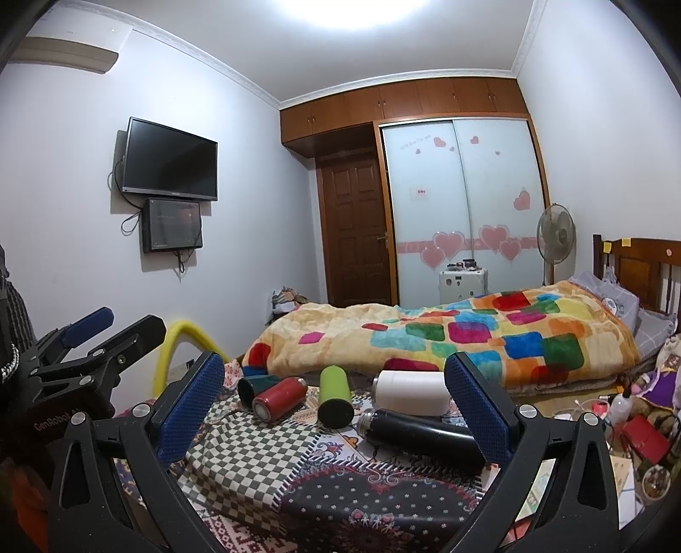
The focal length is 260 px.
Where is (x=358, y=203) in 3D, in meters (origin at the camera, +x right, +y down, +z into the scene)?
(0.302, -0.927, 2.974)

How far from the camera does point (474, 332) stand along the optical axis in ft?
2.765

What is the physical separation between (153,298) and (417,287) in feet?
6.710

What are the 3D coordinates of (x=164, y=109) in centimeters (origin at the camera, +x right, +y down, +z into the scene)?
(-105.0, -108.5, 112.4)

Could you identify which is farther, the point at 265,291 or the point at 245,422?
the point at 265,291

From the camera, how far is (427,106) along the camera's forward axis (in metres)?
1.921

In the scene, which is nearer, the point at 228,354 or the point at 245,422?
the point at 245,422

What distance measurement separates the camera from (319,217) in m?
3.178

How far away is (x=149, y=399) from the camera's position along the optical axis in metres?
1.058

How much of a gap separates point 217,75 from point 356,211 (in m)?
2.112

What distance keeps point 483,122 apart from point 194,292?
2.716m

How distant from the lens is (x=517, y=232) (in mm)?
1842

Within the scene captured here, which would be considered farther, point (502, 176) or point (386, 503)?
point (502, 176)

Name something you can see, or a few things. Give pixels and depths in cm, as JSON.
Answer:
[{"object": "red cup", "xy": [279, 399], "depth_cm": 46.2}, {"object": "lime green cup", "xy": [335, 396], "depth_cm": 43.0}, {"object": "white cup", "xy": [411, 391], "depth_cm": 41.0}, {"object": "dark green cup", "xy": [256, 388], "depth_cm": 49.1}, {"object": "black flask", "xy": [419, 434], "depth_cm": 30.7}]

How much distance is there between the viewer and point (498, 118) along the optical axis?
5.598 ft

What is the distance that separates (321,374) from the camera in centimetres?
55.9

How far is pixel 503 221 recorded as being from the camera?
188.4 centimetres

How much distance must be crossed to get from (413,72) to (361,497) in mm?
2900
